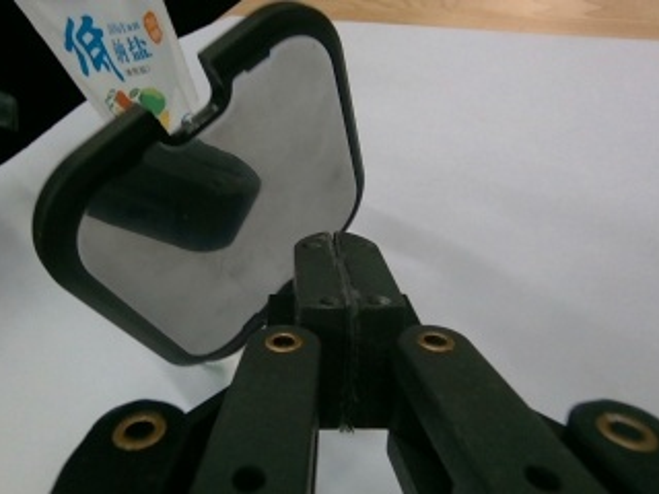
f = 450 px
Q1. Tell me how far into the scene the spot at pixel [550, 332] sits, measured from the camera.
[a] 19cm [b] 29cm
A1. [a] 19cm

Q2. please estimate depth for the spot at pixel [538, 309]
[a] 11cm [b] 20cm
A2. [b] 20cm

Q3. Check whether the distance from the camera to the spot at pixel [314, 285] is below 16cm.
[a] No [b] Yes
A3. [b] Yes

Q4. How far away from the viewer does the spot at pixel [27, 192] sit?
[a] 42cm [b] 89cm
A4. [a] 42cm

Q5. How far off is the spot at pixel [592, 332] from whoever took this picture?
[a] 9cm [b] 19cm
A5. [b] 19cm

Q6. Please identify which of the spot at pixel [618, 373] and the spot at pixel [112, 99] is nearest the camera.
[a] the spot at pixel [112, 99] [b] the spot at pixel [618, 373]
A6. [b] the spot at pixel [618, 373]

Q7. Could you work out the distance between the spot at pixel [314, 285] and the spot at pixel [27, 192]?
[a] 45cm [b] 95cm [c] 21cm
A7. [a] 45cm

